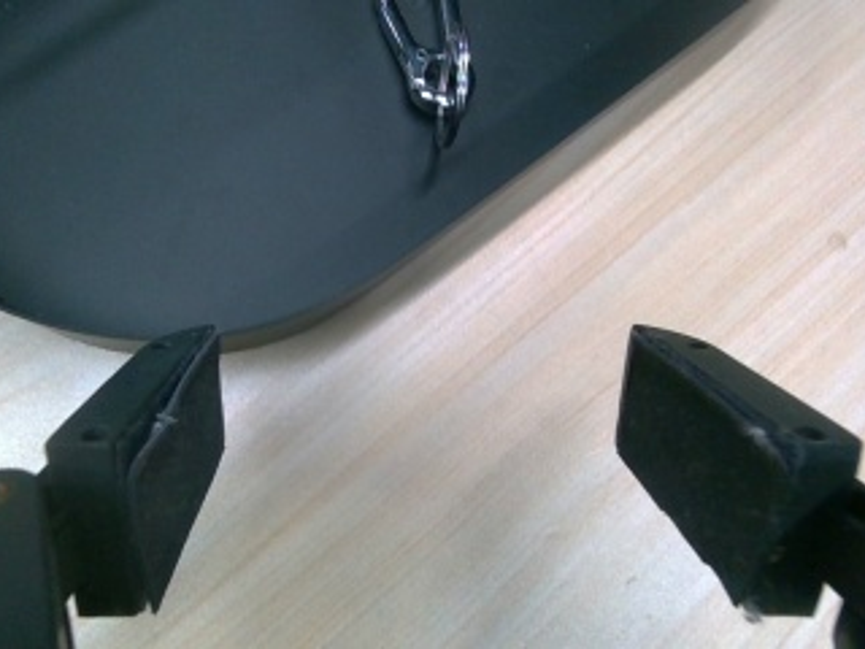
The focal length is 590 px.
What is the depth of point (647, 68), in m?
0.179
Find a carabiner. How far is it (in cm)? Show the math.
Pixel: (428, 55)
Opposite edges: (404, 77), (469, 50)
Span in the image = sqrt((469 - 404)^2 + (77 - 50)^2) = 70 px
Real span: about 2.1 cm
Depth = focal length * real span / span in the image = 590 * 2.1 / 70 = 17.7 cm
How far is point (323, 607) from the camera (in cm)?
14.0
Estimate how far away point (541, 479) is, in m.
0.153
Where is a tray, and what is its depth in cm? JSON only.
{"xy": [128, 150], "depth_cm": 15.3}
